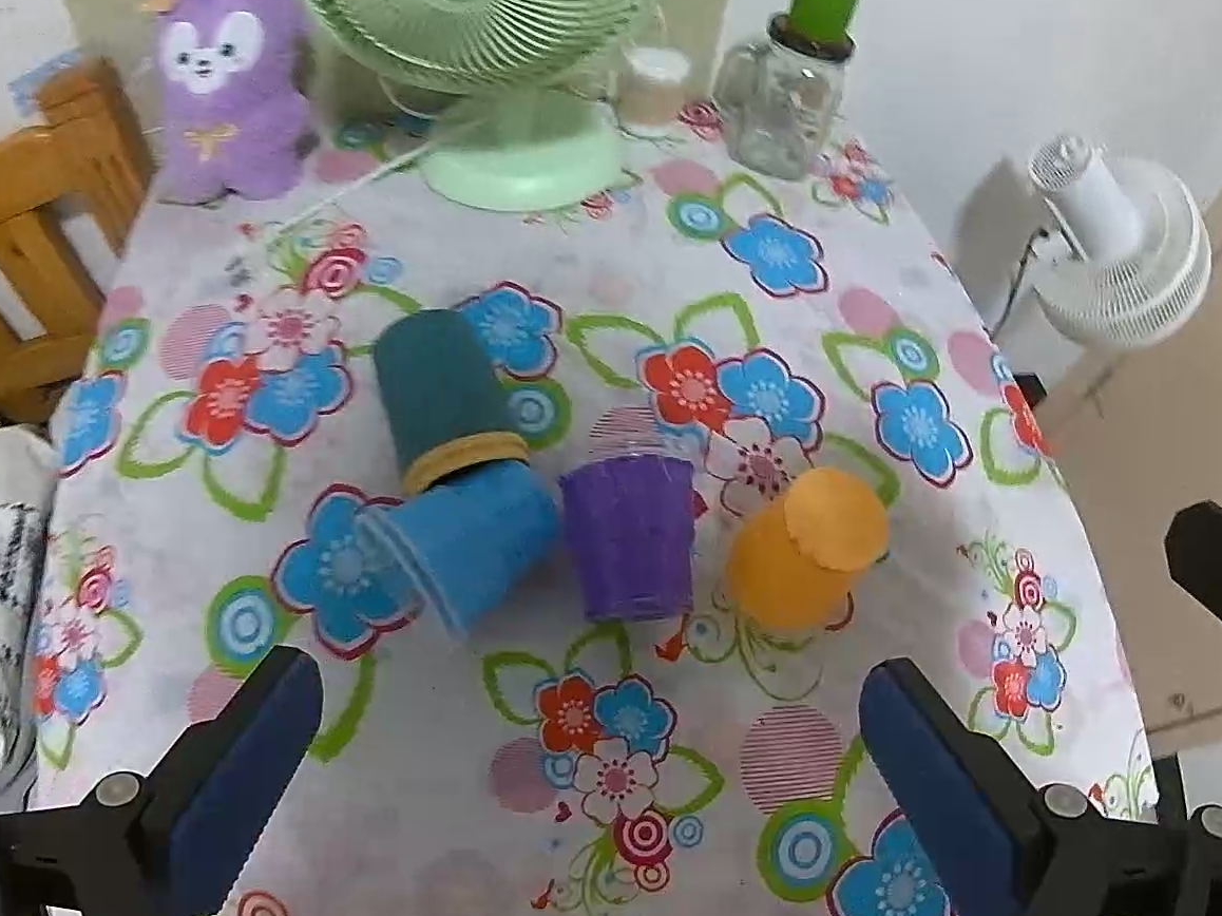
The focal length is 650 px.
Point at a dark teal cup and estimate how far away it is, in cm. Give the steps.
Position in the image: (438, 397)
Edges: (385, 411), (498, 377)
Span in pixels = √((498 − 385)² + (411 − 377)²) = 118 px
Actual span ≈ 6.2 cm
Depth = focal length × actual span ÷ span in pixels = 650 × 6.2 ÷ 118 = 34.2 cm
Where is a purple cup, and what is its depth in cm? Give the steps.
Position in the image: (630, 539)
Edges: (624, 456), (636, 621)
Span in pixels = √((636 − 624)² + (621 − 456)²) = 165 px
Actual span ≈ 7.5 cm
Depth = focal length × actual span ÷ span in pixels = 650 × 7.5 ÷ 165 = 29.5 cm
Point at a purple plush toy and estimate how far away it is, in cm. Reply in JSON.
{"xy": [227, 70], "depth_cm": 36.6}
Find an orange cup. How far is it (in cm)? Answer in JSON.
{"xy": [804, 550], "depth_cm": 26.7}
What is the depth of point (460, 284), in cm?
42.7
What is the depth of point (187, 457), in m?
0.350
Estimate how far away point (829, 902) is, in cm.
26.0
